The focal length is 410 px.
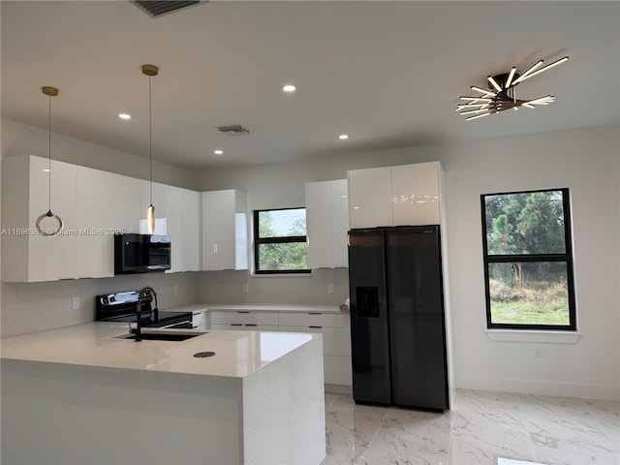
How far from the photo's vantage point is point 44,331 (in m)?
3.60

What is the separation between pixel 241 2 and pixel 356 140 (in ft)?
8.88

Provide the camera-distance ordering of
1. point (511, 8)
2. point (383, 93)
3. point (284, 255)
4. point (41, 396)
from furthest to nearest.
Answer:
point (284, 255) > point (383, 93) > point (41, 396) > point (511, 8)

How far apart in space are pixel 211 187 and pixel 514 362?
14.4 feet

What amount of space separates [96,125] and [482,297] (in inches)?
170

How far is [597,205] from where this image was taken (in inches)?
168

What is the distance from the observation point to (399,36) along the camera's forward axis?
234 centimetres

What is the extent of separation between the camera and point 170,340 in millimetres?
3230

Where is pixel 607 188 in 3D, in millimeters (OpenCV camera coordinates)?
(3061, -453, 4242)

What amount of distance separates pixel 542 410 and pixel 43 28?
4.92m

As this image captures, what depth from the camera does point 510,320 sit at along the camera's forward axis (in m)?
4.61

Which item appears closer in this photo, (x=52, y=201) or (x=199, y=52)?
(x=199, y=52)

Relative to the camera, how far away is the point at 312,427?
9.49 ft

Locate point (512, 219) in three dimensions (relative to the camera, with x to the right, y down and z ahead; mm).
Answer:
(2280, -147, 4637)

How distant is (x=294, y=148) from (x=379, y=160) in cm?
106

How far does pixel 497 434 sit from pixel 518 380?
1.19 m

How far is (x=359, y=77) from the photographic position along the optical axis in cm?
287

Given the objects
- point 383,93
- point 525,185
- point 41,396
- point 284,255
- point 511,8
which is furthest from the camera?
point 284,255

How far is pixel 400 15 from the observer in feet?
6.98

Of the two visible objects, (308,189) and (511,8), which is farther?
(308,189)

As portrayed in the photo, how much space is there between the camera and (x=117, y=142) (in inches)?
170

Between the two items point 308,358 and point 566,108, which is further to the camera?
point 566,108

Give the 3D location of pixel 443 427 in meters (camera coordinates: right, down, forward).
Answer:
(1.18, 1.73, 3.65)
